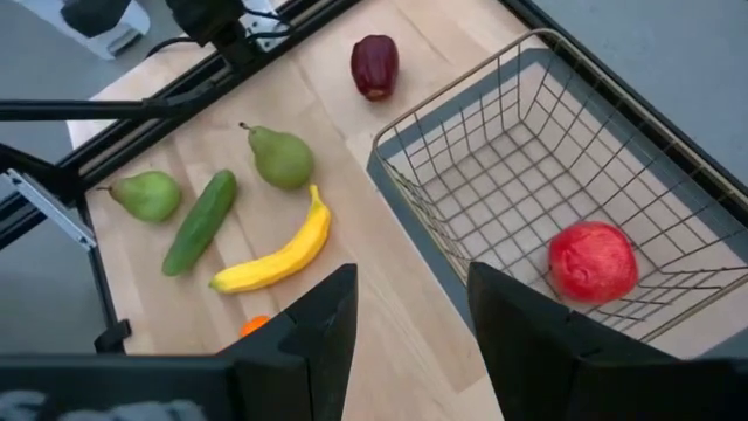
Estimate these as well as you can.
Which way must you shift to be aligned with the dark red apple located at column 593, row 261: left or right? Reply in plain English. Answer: Right for the dark red apple located at column 593, row 261.
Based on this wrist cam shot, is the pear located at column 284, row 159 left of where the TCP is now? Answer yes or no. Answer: Yes
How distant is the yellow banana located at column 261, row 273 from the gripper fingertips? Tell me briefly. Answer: Around 40.2 cm, I'd say.
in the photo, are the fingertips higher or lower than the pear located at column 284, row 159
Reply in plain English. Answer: In the photo, the fingertips appear lower than the pear located at column 284, row 159.
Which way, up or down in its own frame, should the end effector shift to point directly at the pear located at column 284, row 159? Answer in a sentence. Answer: For pointing at the pear located at column 284, row 159, the required vertical shift in the tool frame is down.
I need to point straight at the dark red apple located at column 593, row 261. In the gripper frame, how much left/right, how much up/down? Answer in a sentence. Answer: Shift 19.3 cm to the right and 11.1 cm down.
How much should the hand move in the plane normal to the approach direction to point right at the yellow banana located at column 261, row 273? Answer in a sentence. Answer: The in-plane displacement from the gripper axis to the yellow banana located at column 261, row 273 amounts to 15.5 cm to the left and 18.2 cm down.
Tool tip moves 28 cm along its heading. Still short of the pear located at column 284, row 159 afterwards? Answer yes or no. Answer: Yes
